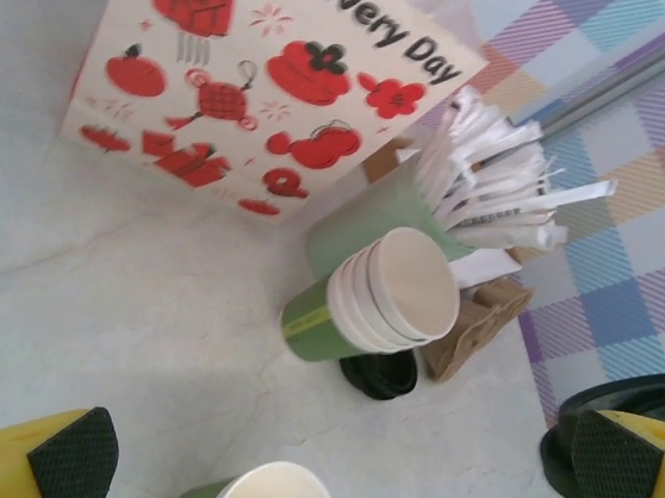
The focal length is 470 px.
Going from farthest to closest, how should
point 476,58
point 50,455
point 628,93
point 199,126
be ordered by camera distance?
1. point 628,93
2. point 199,126
3. point 476,58
4. point 50,455

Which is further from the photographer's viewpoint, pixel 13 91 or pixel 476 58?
pixel 13 91

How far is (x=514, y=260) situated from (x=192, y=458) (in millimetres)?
528

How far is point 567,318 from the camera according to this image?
2.500 ft

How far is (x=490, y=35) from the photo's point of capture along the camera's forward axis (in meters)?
0.63

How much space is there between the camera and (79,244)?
35.8 centimetres

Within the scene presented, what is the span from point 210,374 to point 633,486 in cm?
35.1

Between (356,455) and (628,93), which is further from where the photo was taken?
(628,93)

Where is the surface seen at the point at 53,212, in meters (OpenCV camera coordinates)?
(-0.211, -0.027, 0.355)

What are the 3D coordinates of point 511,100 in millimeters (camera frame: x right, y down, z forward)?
(295, -244, 765)

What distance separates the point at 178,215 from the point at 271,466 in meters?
0.24

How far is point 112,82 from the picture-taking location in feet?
1.07

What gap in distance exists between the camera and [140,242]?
15.34 inches

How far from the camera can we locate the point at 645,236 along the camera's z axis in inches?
27.31

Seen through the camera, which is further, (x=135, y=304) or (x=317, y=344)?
(x=317, y=344)

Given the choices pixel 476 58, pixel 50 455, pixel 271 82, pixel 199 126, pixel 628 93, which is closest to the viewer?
pixel 50 455

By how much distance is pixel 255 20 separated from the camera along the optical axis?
0.917 ft

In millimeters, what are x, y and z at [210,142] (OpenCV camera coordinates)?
(-97, -84, 374)

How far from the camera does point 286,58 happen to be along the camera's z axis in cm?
30.4

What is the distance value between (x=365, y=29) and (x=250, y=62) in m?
0.08

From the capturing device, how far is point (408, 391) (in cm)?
46.2

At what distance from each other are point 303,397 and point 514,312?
36.9cm

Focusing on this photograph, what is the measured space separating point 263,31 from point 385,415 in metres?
0.38
